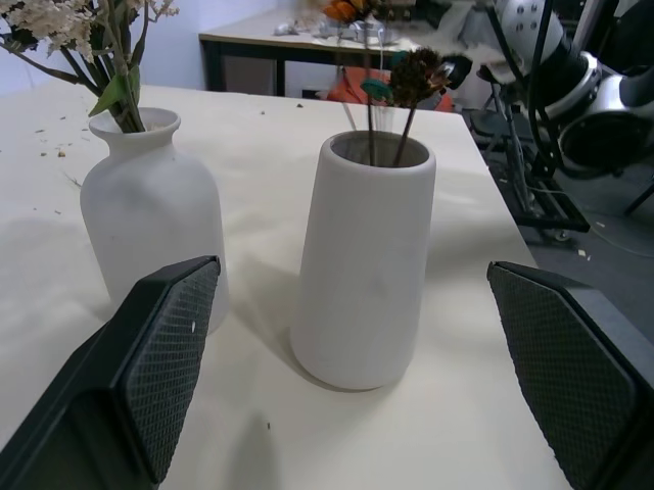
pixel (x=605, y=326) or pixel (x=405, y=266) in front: pixel (x=605, y=326)
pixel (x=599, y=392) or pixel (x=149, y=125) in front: pixel (x=599, y=392)
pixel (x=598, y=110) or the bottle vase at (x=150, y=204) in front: bottle vase at (x=150, y=204)
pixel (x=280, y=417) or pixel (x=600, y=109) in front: pixel (x=280, y=417)
